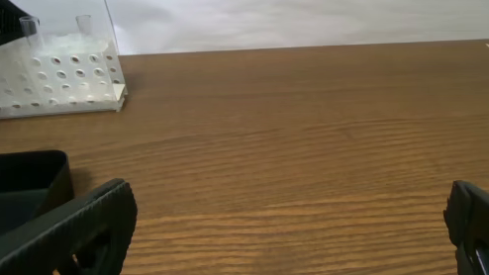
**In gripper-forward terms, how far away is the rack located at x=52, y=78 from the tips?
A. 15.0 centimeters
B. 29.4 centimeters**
B. 29.4 centimeters

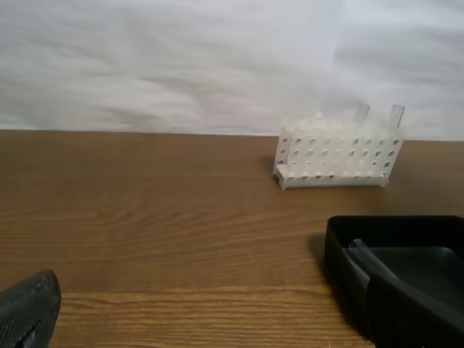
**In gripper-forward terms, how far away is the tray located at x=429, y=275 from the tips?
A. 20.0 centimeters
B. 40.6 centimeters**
A. 20.0 centimeters

